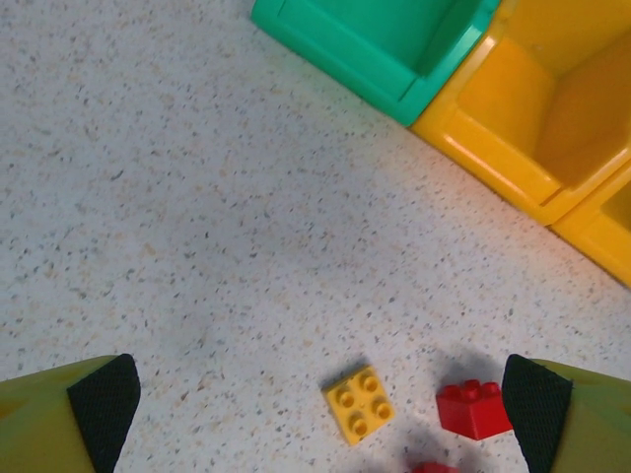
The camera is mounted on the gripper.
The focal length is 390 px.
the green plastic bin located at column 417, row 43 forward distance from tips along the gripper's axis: 272 millimetres
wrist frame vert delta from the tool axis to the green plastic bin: up 71 millimetres
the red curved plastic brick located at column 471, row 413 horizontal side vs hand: right
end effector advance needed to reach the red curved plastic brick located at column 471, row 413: 76 millimetres
